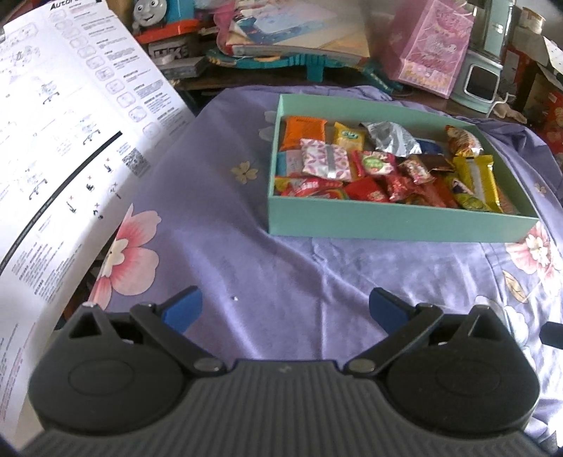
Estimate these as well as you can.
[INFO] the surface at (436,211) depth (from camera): 24 cm.
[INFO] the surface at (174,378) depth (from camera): 5 cm.
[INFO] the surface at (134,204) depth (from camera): 31 cm.
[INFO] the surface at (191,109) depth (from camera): 57 cm.
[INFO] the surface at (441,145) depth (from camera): 41 cm.
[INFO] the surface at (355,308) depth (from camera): 23 cm.
